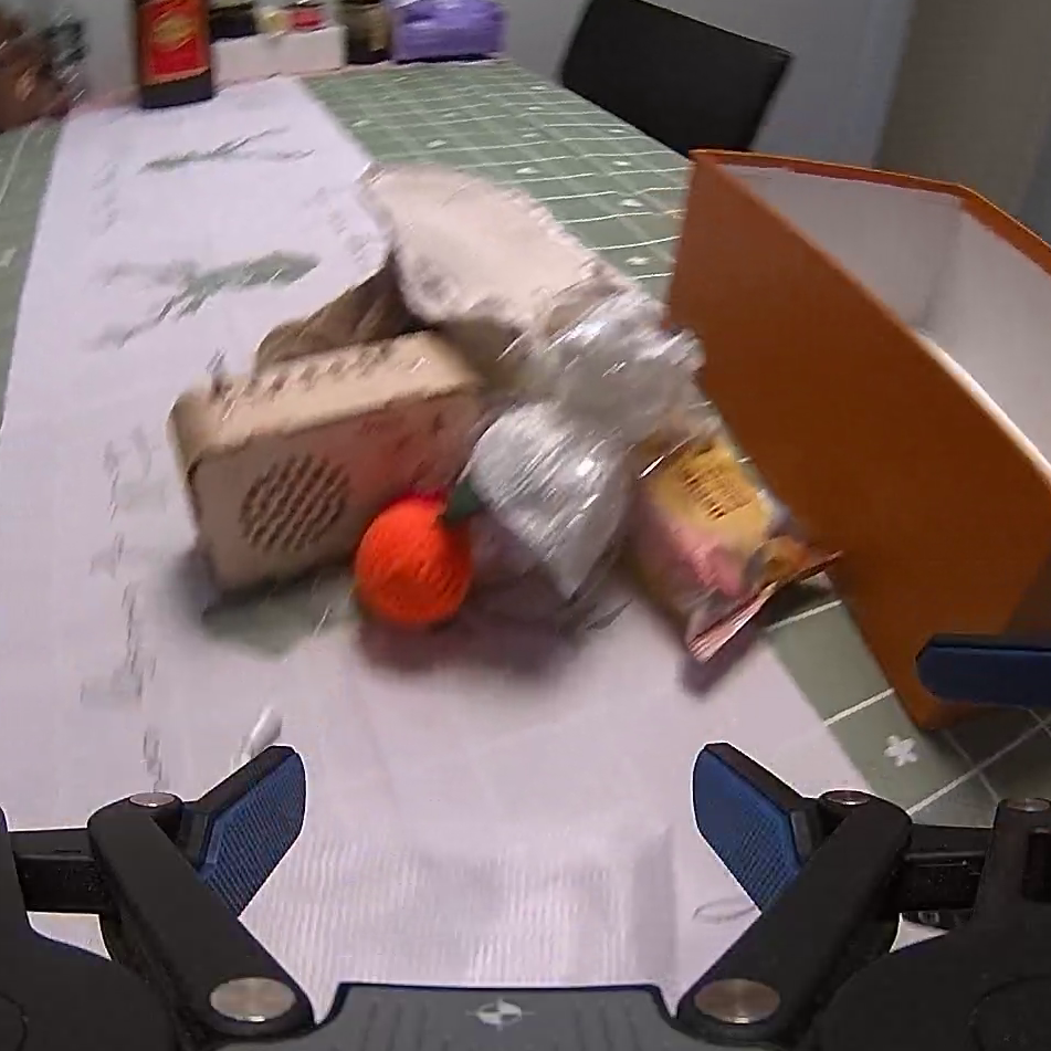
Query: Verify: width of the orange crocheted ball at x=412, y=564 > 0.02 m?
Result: Yes.
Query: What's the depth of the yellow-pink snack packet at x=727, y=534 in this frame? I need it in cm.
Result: Approx. 30.4 cm.
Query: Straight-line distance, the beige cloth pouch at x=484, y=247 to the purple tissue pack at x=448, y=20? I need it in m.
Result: Approx. 0.808 m.
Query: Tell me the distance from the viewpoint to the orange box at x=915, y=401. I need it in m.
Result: Approx. 0.268 m.
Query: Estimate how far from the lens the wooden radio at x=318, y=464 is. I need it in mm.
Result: Approx. 287 mm.
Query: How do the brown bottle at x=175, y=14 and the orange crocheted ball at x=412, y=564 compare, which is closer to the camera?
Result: The orange crocheted ball.
